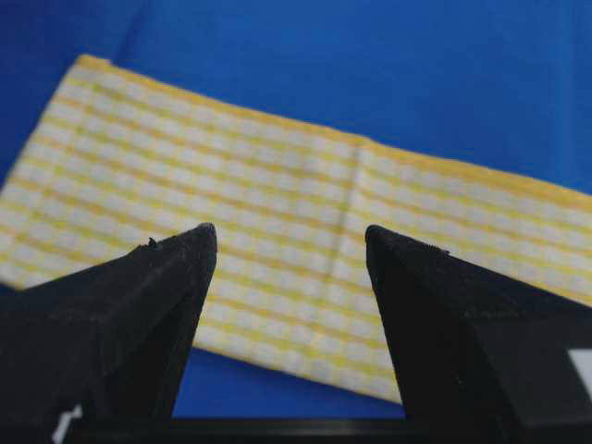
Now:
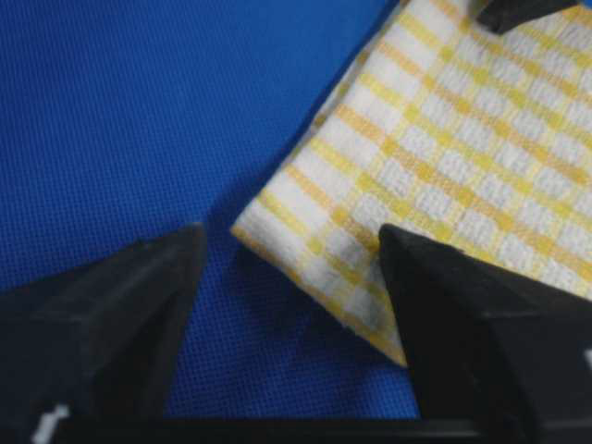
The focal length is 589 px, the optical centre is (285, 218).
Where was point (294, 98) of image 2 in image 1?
out of view
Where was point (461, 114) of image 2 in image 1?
[91, 163]
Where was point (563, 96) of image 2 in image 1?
[152, 138]
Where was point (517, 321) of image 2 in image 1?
on the gripper
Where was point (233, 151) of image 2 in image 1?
out of view
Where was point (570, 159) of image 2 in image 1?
[157, 173]
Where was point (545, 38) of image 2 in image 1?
[139, 107]
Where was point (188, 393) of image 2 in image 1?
out of view
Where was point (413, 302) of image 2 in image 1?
on the gripper
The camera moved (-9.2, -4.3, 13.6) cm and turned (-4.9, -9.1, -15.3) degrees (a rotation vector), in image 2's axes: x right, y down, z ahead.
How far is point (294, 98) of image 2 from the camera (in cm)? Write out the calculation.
Same point in image 1: out of view, so can't triangulate
Estimated depth ~ 18.2 cm
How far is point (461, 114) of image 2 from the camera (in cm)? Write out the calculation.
Same point in image 1: (91, 163)
Lens distortion: small
With the camera's turn undone = (91, 163) rotated by (4.9, 9.1, 15.3) degrees = (214, 79)
Shift in x = 214 - 461 = -247 px
Pixels from centre = 214 - 285 = -71 px
Depth = (focal length * move right - pixels from centre * move ahead) / shift = (589 * (-9.2) - (-71) * 13.6) / (-247) = (-5418.8 - (-965.6)) / (-247) = -4453.2 / (-247) = 18.0 cm
